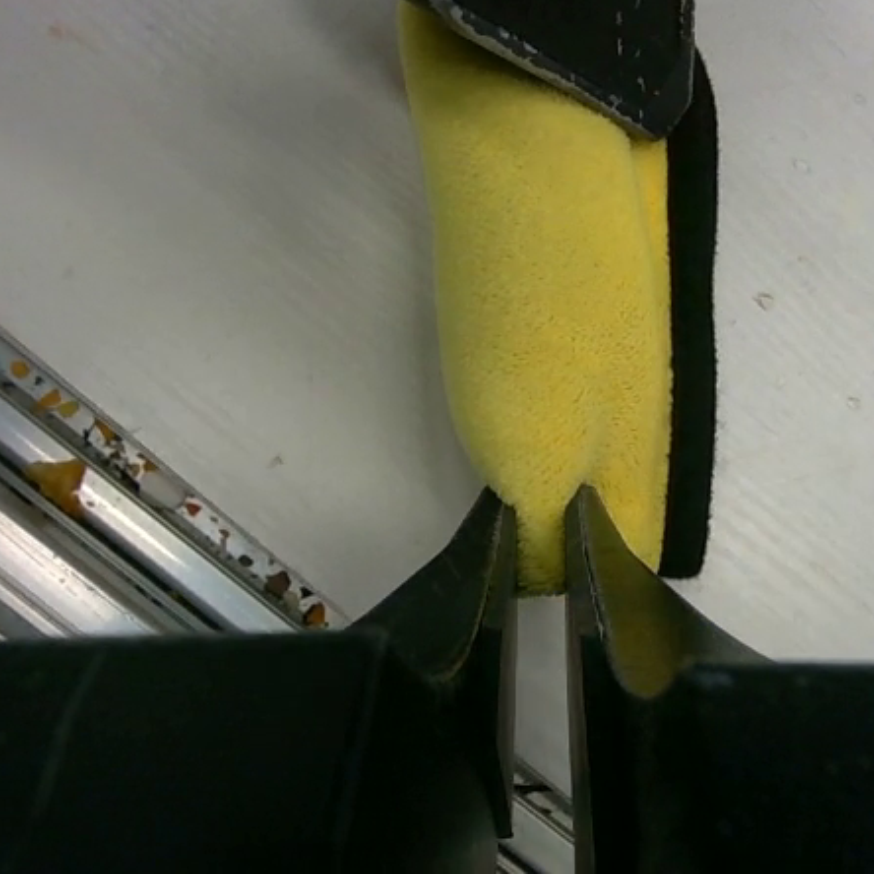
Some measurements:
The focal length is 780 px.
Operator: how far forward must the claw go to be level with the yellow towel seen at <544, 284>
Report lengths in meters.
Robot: 0.025 meters
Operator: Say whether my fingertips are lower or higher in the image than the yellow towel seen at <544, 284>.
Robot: lower
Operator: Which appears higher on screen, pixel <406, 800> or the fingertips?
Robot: the fingertips
